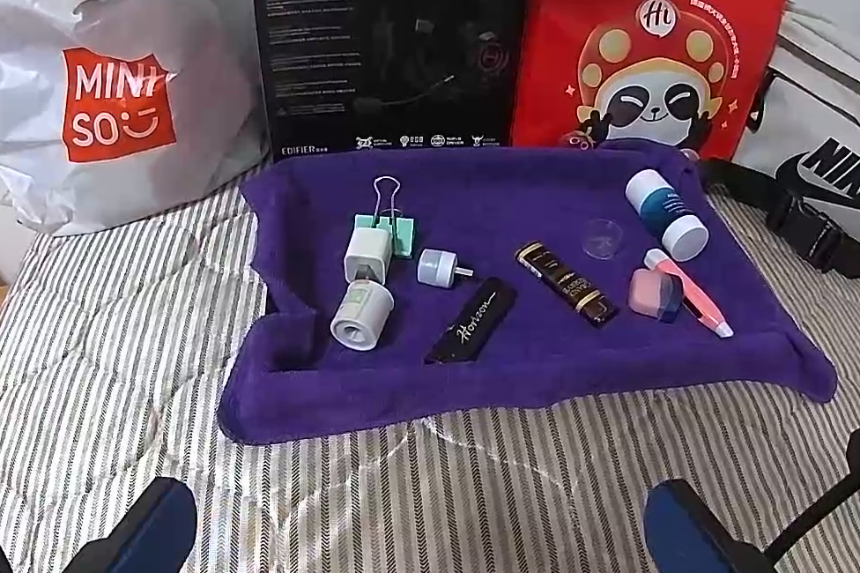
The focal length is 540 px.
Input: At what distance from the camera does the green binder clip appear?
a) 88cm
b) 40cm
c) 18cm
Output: b
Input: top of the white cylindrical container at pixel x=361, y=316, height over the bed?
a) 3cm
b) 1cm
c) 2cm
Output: a
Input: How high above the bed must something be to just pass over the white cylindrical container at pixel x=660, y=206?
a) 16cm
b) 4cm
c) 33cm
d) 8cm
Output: b
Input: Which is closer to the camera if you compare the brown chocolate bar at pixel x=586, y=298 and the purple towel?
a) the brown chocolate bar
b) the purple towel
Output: b
